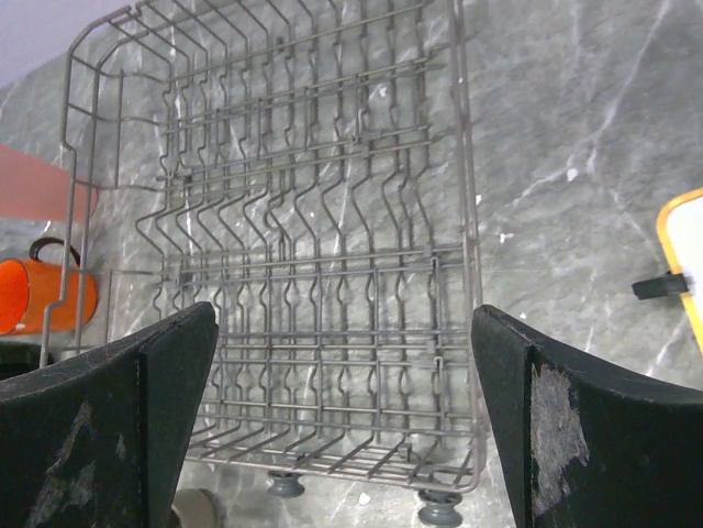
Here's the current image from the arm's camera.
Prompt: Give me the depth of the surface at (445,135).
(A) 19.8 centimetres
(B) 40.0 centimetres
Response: (B)

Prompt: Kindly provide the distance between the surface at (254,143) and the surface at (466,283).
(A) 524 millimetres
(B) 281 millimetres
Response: (B)

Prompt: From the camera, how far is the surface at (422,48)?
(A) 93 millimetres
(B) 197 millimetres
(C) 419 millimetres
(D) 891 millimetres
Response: (C)

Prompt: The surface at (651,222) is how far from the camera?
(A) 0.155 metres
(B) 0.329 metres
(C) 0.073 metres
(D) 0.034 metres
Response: (B)

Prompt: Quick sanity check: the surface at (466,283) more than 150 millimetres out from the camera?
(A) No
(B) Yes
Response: (B)

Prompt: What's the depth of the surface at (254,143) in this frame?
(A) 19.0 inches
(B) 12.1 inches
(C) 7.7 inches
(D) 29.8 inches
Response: (A)

